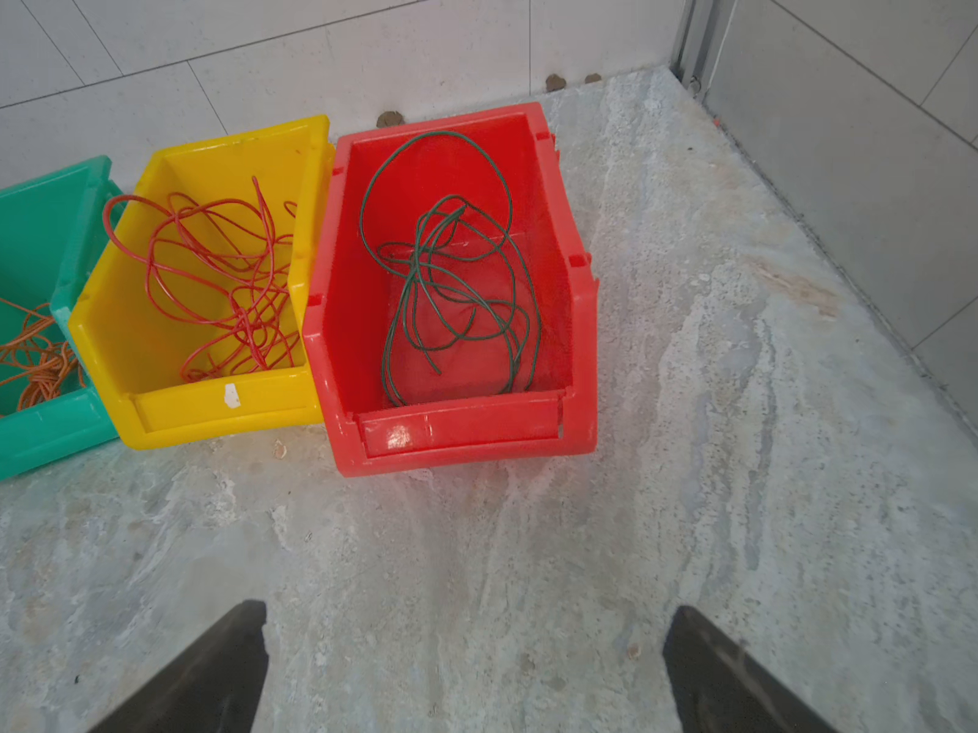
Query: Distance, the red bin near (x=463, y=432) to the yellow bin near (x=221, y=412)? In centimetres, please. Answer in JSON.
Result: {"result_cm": 13.1}
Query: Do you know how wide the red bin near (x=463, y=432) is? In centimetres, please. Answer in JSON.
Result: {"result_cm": 12.5}
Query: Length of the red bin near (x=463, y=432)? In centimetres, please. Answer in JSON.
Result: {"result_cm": 18.6}
